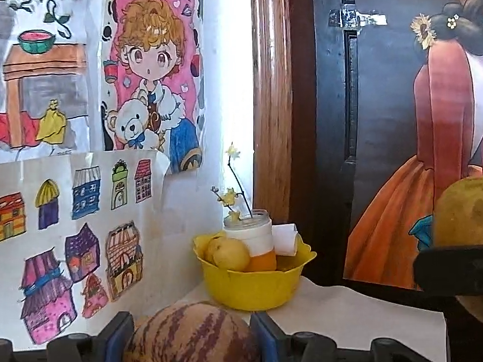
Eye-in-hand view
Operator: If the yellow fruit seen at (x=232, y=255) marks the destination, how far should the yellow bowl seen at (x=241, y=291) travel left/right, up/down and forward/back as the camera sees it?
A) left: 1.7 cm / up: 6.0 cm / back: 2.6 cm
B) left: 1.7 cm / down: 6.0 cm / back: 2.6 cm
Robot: A)
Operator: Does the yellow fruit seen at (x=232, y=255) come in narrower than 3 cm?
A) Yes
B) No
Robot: B)
